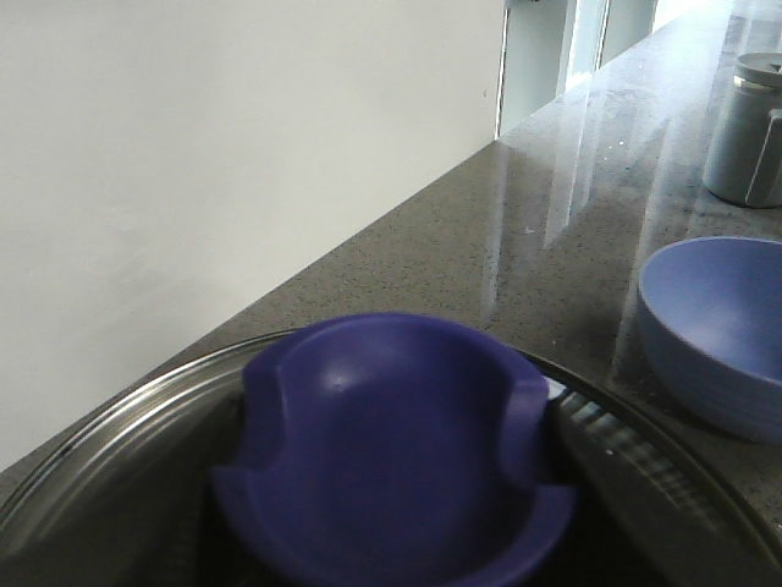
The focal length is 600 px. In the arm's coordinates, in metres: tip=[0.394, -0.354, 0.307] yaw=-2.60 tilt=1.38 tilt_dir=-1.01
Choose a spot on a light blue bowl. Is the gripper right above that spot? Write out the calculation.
Light blue bowl: at (710, 292)
Going straight down, the gripper lands at: (389, 440)
Gap right in the picture ≈ 0.199 m
Gap up in the picture ≈ 0.242 m
Picture right, in the arm's axes = (cos(yaw), sin(yaw)) = (cos(-2.60), sin(-2.60)) = (-0.857, -0.516)
Picture up, in the arm's axes = (-sin(yaw), cos(yaw)) = (0.516, -0.857)
Move = gap right * picture right + gap up * picture up = 0.199 * (-0.857, -0.516) + 0.242 * (0.516, -0.857) = (-0.046, -0.310) m
Target = tip + move = (0.394, -0.354) + (-0.046, -0.310) = (0.348, -0.664) m
Length of the move = sqrt((-0.046)^2 + (-0.310)^2) = 0.313 m
Lined up (within 0.02 m)? 0.313 >= 0.02, so no
